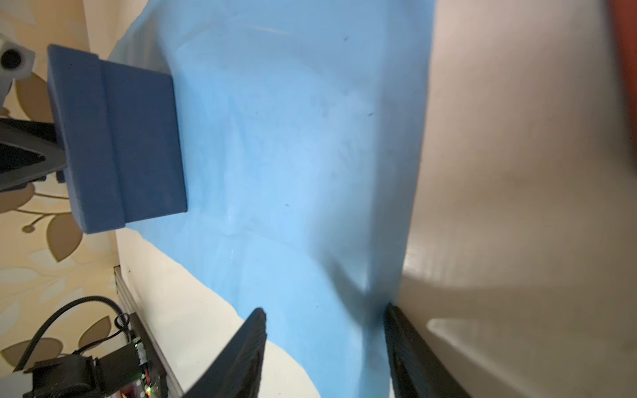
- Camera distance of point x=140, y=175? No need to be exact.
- Somewhere near 18 cm.
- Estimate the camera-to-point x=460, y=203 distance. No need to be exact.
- It's about 8 cm away.
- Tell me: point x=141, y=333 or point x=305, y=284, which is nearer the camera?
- Point x=305, y=284 is closer.
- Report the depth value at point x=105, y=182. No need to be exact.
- That's 17 cm.
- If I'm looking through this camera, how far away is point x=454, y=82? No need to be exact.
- Somewhere near 7 cm.
